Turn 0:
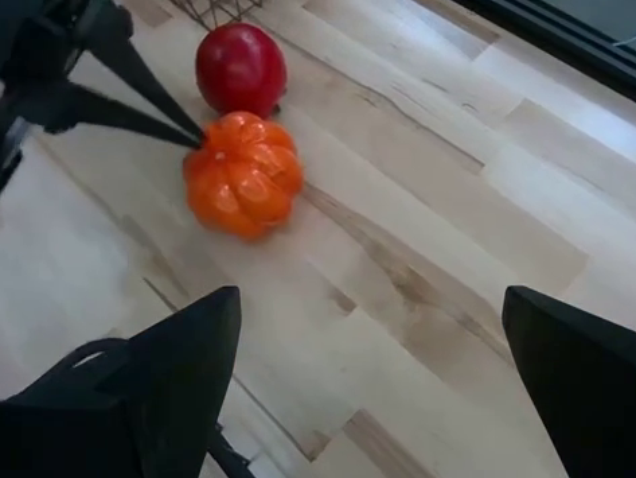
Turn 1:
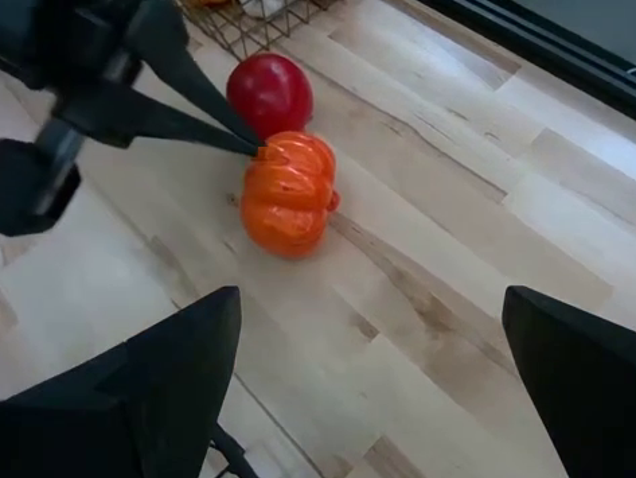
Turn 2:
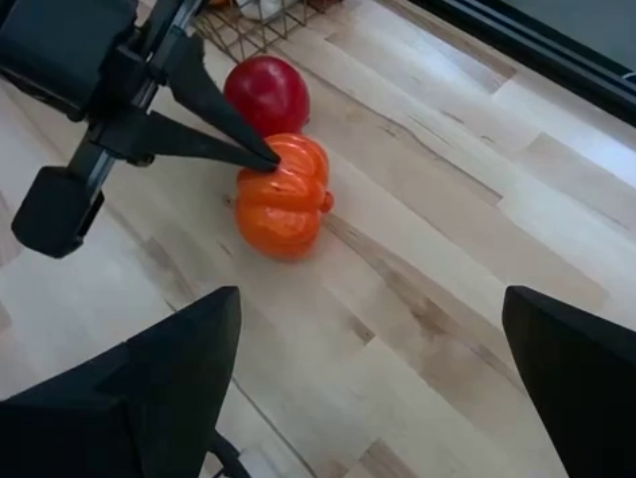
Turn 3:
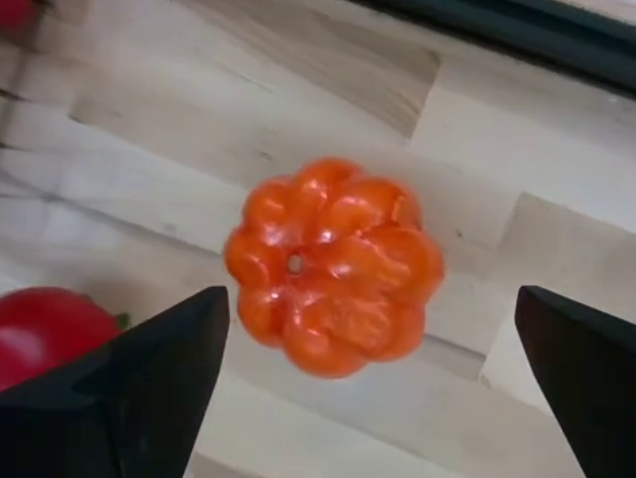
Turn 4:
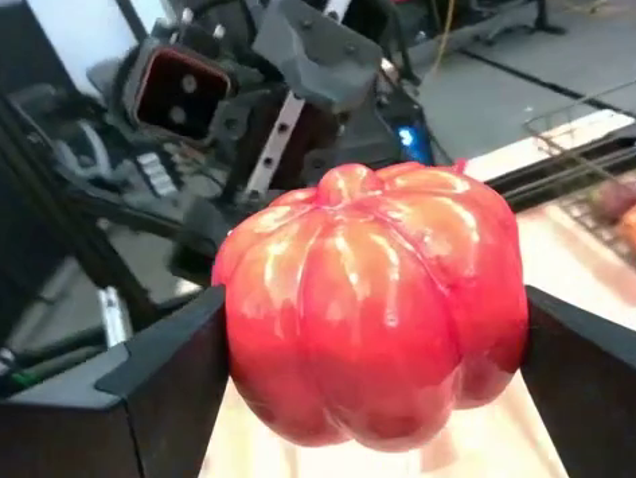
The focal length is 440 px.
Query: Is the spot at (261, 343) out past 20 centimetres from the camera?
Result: No
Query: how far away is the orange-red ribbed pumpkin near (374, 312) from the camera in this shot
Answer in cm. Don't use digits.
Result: Eight centimetres
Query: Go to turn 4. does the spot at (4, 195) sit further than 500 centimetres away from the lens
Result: No
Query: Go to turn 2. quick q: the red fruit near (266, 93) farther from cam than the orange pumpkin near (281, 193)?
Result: Yes
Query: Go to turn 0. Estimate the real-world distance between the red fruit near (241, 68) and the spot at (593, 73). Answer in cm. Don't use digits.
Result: Twenty-eight centimetres
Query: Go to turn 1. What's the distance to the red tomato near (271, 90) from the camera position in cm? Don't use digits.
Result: Thirty-three centimetres
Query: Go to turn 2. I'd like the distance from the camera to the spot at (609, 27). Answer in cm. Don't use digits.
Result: One hundred fifty-three centimetres
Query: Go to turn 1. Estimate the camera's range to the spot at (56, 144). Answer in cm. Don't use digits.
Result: Twenty-two centimetres
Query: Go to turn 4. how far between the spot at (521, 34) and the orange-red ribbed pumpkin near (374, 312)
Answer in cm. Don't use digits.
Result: Four hundred eighty-two centimetres
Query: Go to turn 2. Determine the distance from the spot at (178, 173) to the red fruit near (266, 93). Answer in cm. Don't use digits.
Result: Ten centimetres
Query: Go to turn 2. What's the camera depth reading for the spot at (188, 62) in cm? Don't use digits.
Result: Twenty-two centimetres
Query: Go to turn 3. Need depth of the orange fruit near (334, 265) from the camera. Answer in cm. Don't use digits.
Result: Fourteen centimetres
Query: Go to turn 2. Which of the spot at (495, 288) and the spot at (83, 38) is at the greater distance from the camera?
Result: The spot at (495, 288)
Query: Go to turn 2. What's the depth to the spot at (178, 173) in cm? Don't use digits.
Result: Thirty-seven centimetres
